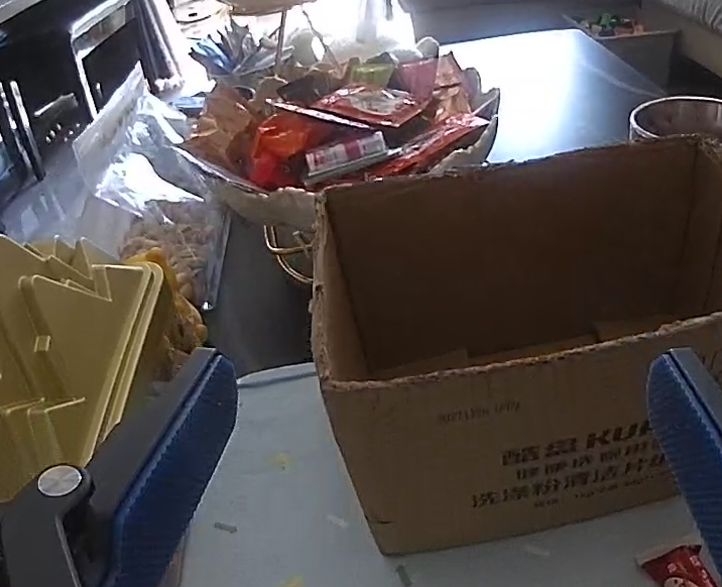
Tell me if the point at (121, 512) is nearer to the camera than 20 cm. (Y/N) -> Y.
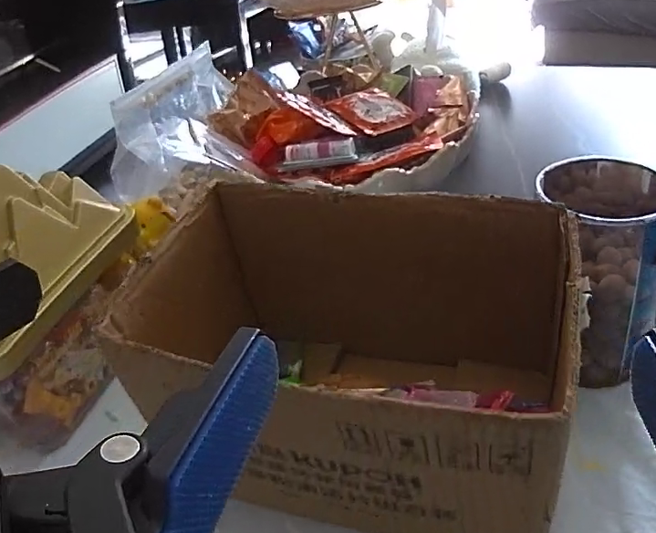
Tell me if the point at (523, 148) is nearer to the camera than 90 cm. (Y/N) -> Y.
